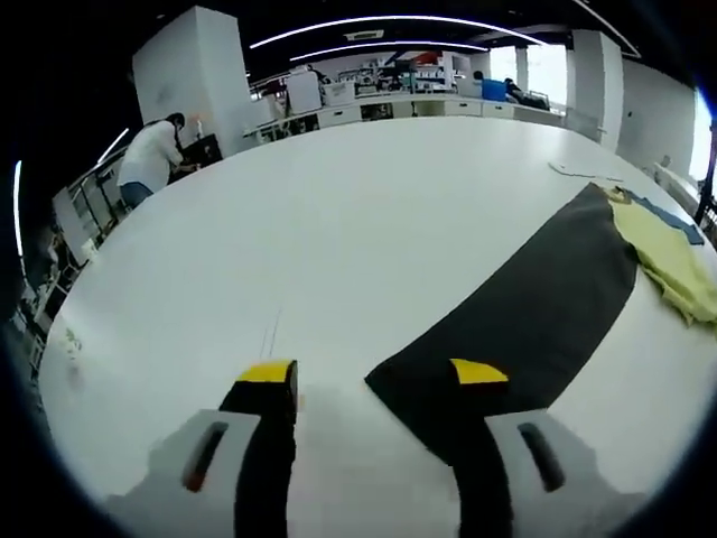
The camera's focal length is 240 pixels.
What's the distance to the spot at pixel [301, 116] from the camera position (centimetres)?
170.6
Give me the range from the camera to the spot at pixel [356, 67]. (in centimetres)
452.4
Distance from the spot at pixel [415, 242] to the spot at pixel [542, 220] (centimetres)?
15.7
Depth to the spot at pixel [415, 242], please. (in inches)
8.3
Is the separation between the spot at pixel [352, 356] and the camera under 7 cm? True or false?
false
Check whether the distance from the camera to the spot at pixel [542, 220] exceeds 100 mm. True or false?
true
